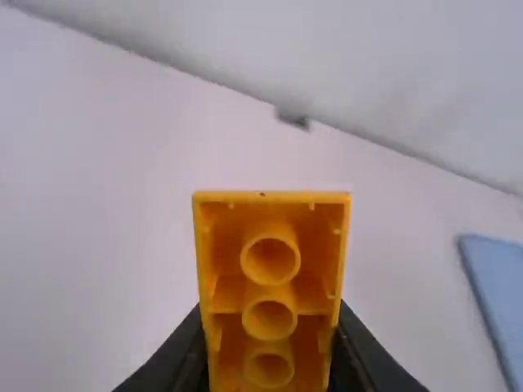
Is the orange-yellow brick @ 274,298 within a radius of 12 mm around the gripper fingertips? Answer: no
